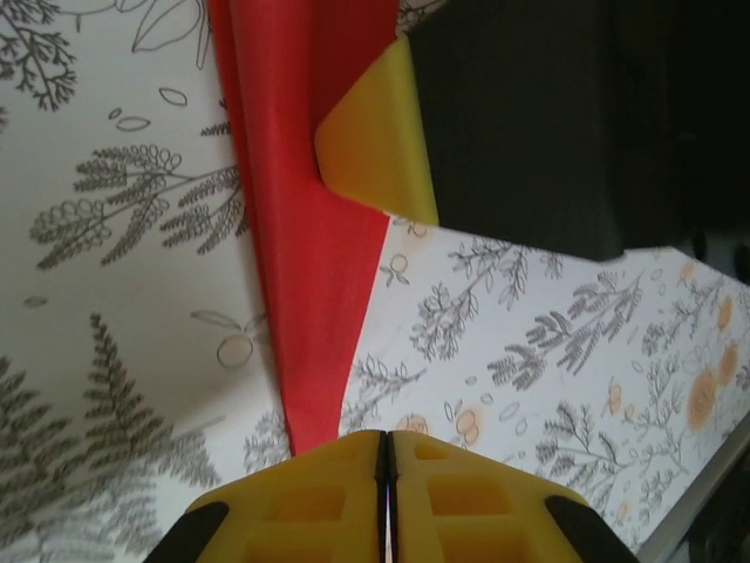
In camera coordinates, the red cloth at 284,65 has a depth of 4.1 inches.
